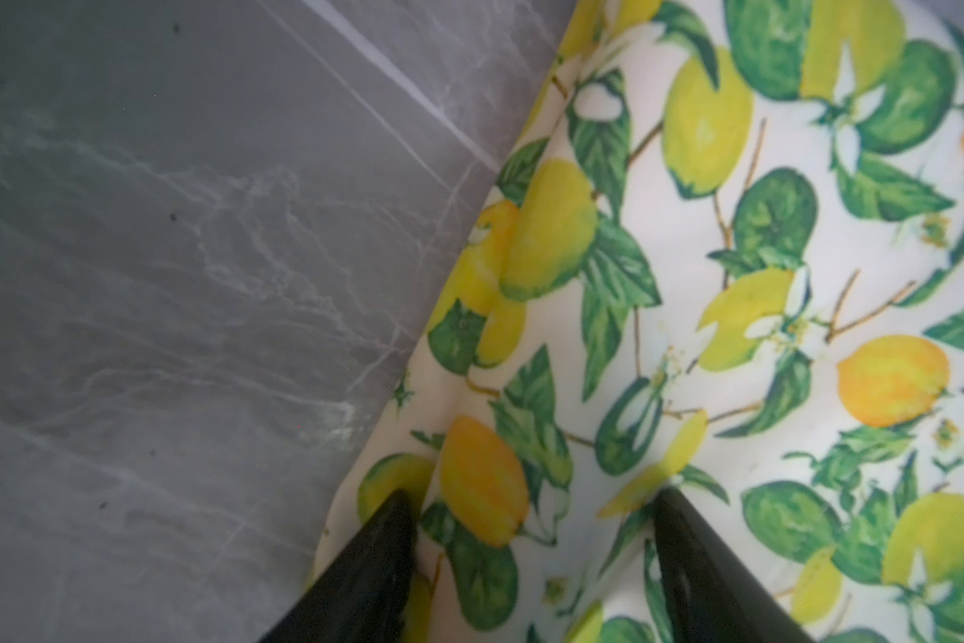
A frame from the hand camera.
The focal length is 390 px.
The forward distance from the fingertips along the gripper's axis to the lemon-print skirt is 5 mm.
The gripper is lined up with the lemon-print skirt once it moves 46 mm right and 52 mm up.
